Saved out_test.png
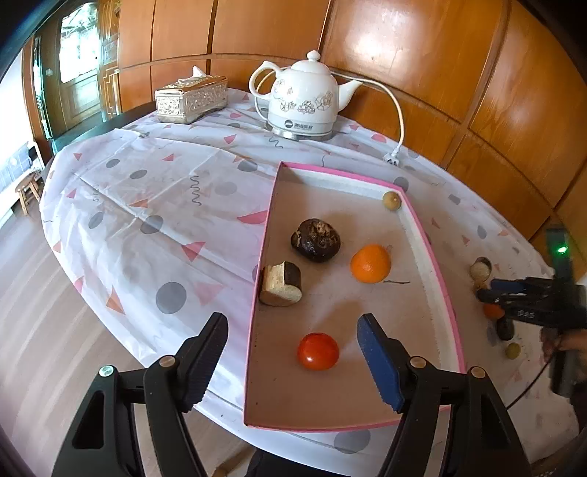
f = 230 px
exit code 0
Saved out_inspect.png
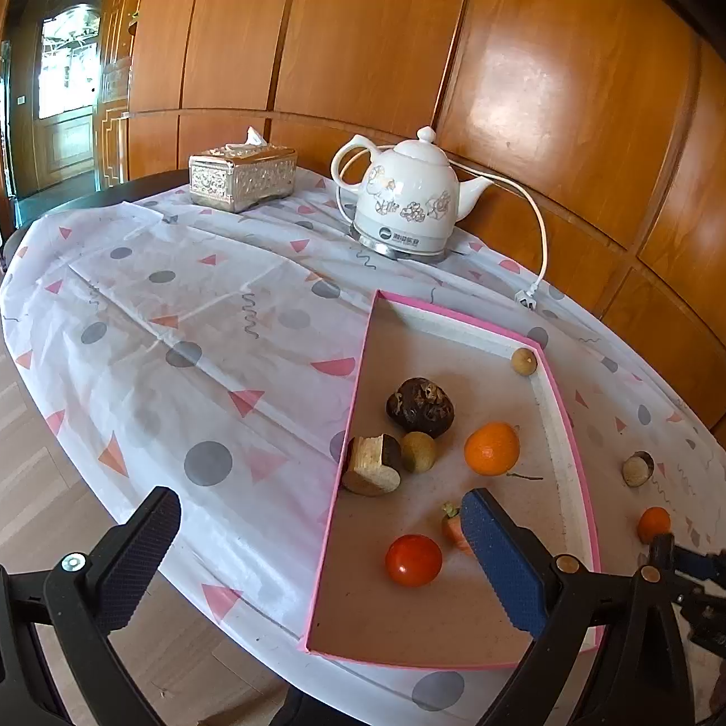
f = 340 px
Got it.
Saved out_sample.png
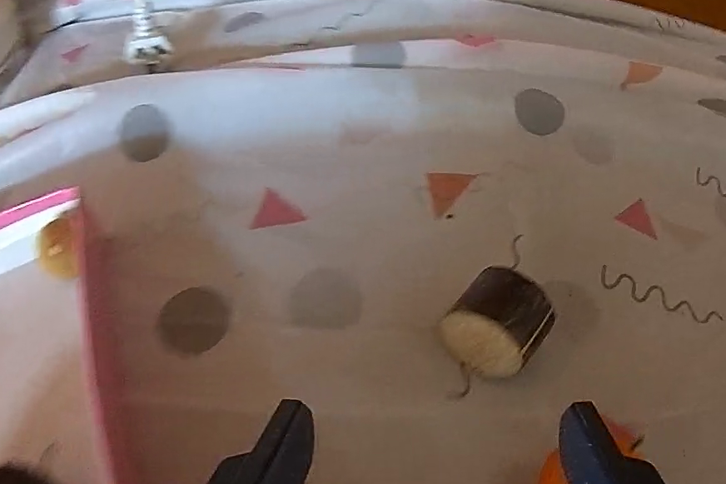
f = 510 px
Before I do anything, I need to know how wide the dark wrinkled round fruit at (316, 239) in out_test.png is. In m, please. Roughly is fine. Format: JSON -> {"answer_m": 0.04}
